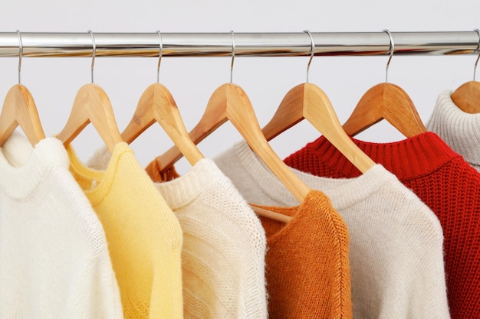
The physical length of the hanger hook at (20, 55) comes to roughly 0.06 meters.
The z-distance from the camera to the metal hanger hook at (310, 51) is 1.29 meters.
